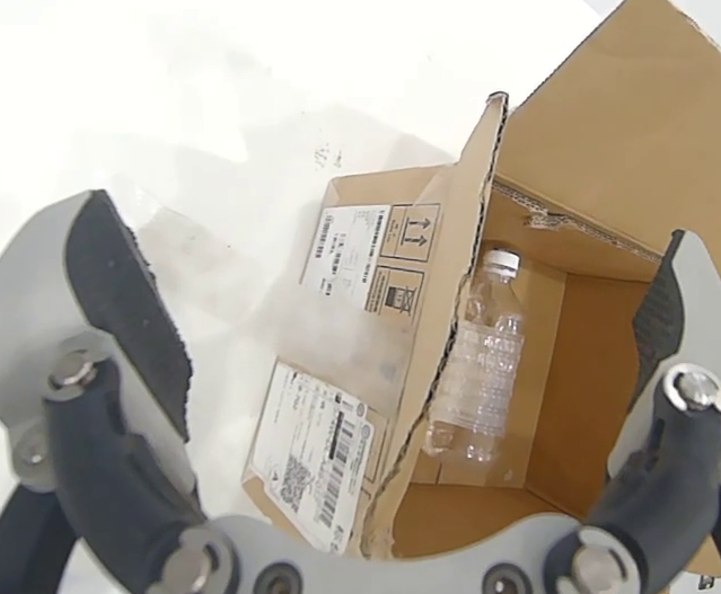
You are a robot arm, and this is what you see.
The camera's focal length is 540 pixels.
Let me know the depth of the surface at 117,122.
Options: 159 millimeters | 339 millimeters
339 millimeters
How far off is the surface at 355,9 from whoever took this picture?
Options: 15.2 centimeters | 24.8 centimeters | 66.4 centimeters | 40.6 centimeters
40.6 centimeters
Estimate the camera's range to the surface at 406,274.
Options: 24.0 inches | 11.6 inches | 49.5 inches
11.6 inches
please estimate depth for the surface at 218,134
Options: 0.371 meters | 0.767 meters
0.371 meters
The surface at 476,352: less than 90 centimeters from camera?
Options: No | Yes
Yes
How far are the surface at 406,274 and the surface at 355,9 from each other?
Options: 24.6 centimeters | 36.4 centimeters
24.6 centimeters
